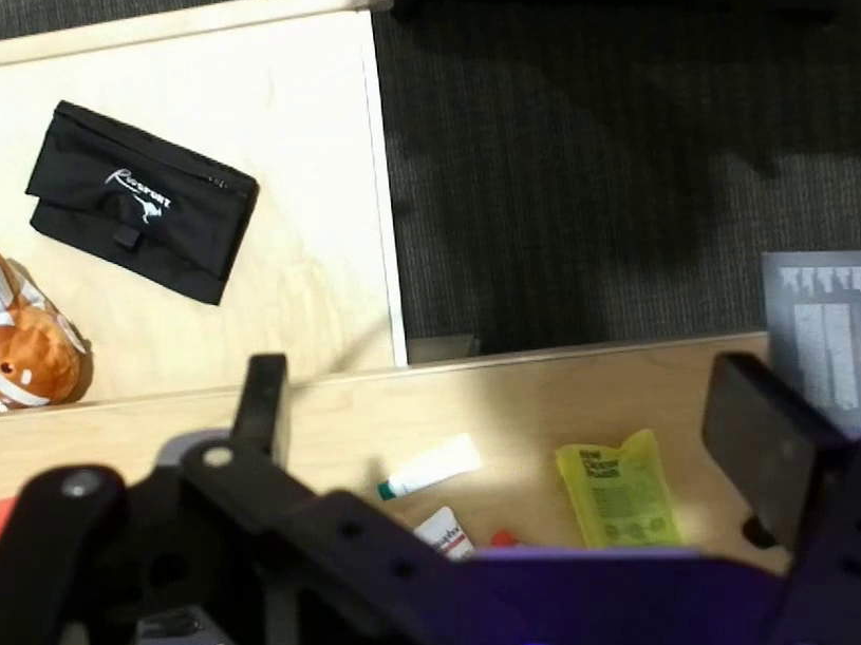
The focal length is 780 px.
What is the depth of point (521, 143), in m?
1.21
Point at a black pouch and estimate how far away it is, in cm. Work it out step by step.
Position in the image: (144, 204)
Edges: (37, 161), (239, 243)
Span in the image = sqrt((239 - 37)^2 + (243 - 161)^2) = 218 px
Actual span: about 16.7 cm
Distance = focal length * actual span / span in the image = 780 * 16.7 / 218 = 59.8 cm
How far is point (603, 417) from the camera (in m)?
0.48
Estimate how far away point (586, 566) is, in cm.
9.5
